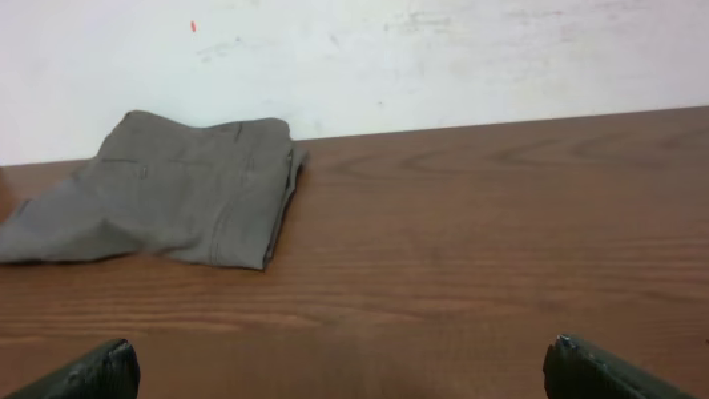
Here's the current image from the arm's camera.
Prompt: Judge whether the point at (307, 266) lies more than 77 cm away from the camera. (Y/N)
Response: N

